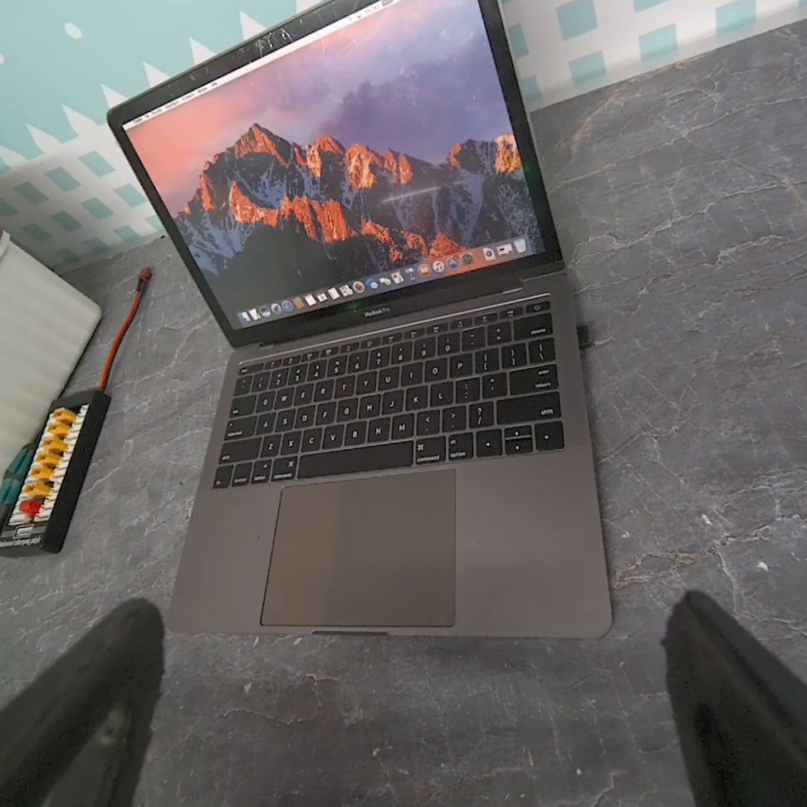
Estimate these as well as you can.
How far is the slim dark-grey metal laptop at (525, 532) laterally from where the fingertips are? -> right 6.4cm
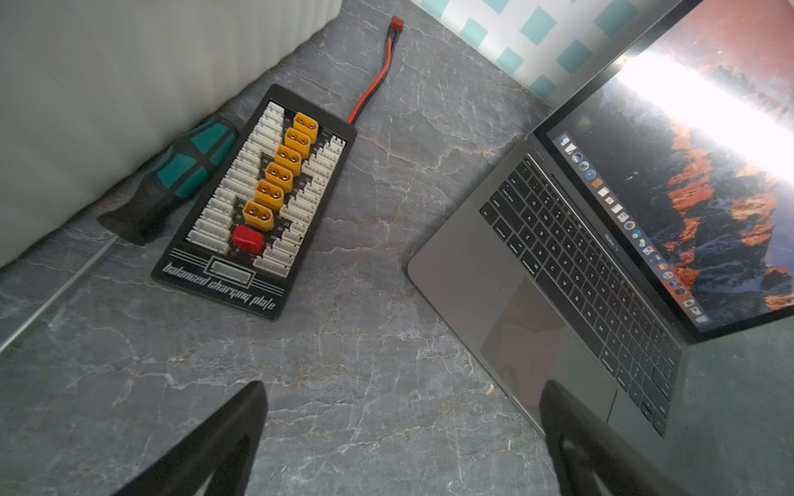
How far is the green-handled screwdriver at (173, 180) laterally from where the fingertips are? -> left 12.7cm
